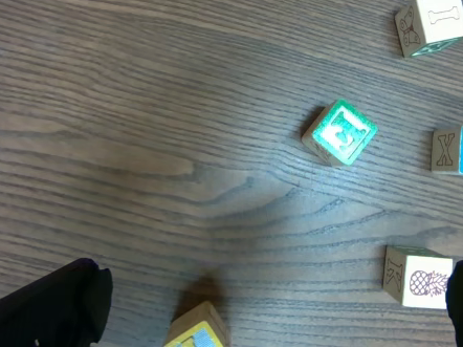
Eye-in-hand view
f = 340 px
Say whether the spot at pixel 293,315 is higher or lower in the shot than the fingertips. The spot at pixel 293,315 is lower in the shot.
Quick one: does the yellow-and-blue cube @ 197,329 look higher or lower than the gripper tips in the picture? In the picture, the yellow-and-blue cube @ 197,329 appears lower than the gripper tips.
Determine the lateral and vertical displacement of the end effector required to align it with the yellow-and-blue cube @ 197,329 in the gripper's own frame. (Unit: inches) The sideways and vertical offset from the gripper's axis to the yellow-and-blue cube @ 197,329 is 1.5 inches to the left and 3.8 inches down.
